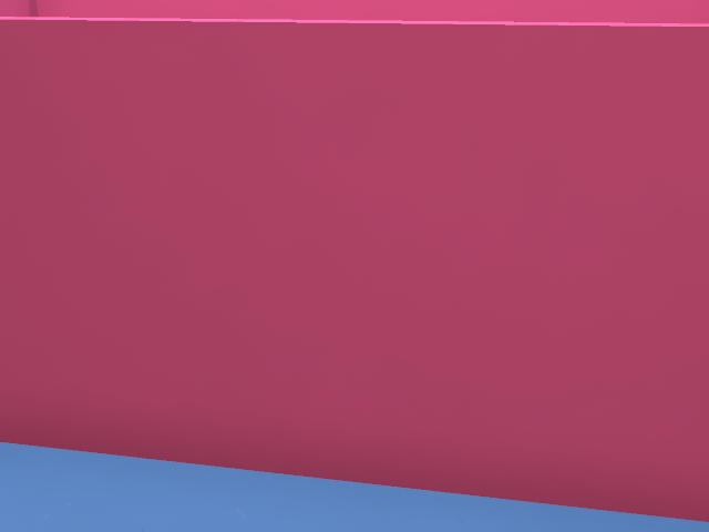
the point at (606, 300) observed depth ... 15 inches.
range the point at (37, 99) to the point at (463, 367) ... 9 inches.
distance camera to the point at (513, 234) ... 15 inches.
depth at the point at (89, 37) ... 15 inches.
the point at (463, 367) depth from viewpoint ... 16 inches.
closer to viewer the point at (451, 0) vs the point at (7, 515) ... The point at (7, 515).
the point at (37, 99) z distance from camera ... 15 inches.
